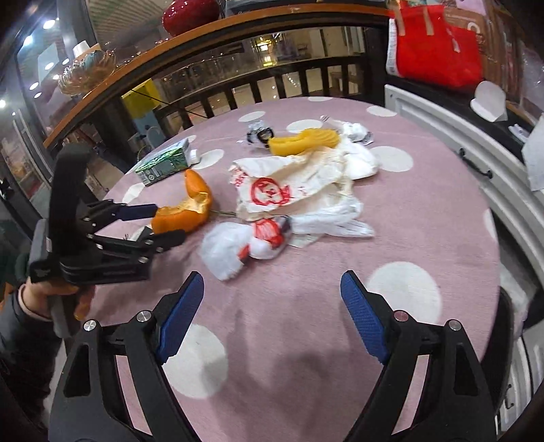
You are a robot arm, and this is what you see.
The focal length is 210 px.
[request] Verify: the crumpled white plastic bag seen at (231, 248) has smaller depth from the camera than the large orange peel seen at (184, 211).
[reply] yes
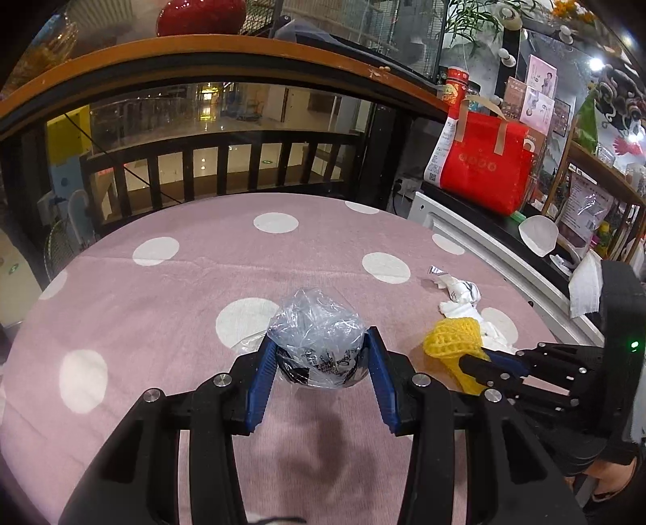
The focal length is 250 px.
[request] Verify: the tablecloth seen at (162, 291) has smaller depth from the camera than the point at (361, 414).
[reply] no
